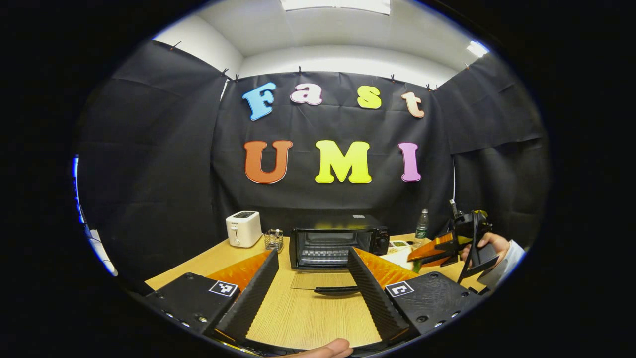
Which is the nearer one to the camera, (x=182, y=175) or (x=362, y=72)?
(x=182, y=175)

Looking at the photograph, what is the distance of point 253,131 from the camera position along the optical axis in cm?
93.7

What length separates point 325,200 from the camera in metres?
0.910

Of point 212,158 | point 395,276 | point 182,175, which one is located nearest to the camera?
point 395,276

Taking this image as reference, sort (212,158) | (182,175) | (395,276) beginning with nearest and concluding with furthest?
1. (395,276)
2. (182,175)
3. (212,158)

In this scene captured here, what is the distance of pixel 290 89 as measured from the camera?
951 mm

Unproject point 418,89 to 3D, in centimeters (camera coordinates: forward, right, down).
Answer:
(92.8, 89.2, -91.9)

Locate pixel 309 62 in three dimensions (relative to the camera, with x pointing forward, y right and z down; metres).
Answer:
(0.976, -0.057, -1.155)

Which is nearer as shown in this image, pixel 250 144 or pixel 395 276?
pixel 395 276

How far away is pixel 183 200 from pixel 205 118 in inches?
22.92

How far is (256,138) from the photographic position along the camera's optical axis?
938mm

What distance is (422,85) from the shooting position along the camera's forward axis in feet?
3.188

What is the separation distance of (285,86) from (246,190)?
878 millimetres

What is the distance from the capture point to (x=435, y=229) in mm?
891

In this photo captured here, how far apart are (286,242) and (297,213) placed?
212 millimetres

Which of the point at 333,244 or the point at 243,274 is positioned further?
the point at 333,244

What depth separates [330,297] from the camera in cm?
33.8

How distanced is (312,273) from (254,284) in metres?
0.491

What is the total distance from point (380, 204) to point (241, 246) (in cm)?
80.4

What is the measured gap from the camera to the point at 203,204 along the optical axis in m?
0.781

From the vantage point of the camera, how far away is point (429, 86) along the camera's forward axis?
959 millimetres

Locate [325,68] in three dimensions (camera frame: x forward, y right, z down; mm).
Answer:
(978, 75, -1057)

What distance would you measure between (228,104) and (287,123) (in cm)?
49.6
